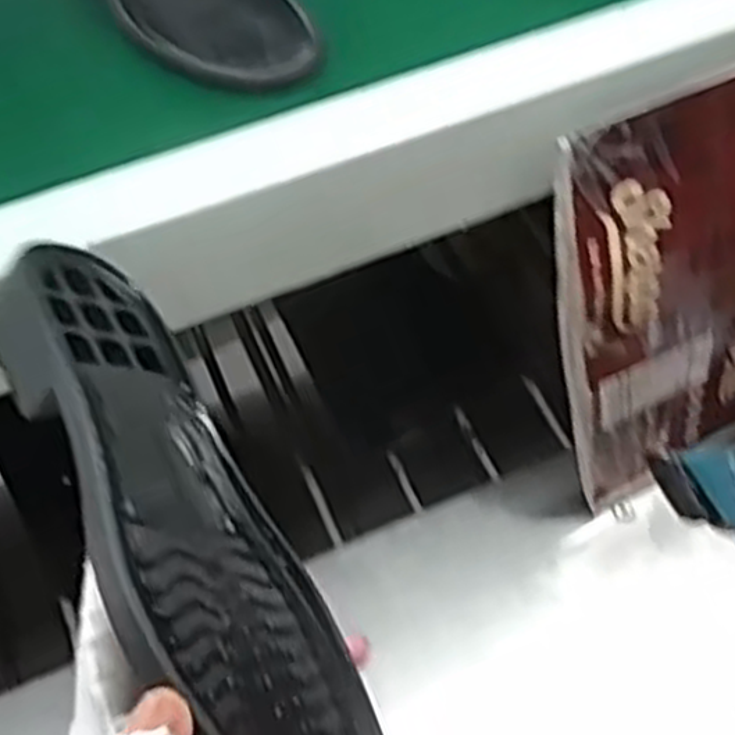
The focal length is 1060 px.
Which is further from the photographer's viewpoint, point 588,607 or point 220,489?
point 588,607

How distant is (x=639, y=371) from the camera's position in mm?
657

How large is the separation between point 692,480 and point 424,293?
16.91 inches

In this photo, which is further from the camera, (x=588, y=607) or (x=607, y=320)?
(x=588, y=607)

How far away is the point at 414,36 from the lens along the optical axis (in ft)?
1.90

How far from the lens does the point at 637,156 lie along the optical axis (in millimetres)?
536

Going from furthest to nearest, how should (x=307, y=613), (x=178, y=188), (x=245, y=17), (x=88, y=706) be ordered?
1. (x=245, y=17)
2. (x=178, y=188)
3. (x=307, y=613)
4. (x=88, y=706)

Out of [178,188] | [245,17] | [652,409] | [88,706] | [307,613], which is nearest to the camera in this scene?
[88,706]

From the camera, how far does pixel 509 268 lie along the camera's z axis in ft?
2.84

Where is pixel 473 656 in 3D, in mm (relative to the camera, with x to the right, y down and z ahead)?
(70, 191, 725)

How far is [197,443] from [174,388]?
0.078 feet

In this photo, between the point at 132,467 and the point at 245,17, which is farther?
the point at 245,17

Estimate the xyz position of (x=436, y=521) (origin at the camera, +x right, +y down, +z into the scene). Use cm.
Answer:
(4.9, 10.8, 76.4)

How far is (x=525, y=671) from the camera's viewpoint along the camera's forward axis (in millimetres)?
721

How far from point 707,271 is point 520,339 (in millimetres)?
260

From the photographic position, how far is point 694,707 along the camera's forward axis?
692 mm

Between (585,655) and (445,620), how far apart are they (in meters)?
0.10

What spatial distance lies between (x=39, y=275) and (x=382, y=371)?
1.506 feet

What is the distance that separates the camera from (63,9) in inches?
23.92

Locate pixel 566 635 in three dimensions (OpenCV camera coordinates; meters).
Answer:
(0.133, 0.178, 0.727)

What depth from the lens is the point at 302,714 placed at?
1.132 ft

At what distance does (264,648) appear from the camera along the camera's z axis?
0.35 meters

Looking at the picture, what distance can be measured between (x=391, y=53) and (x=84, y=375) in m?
0.30
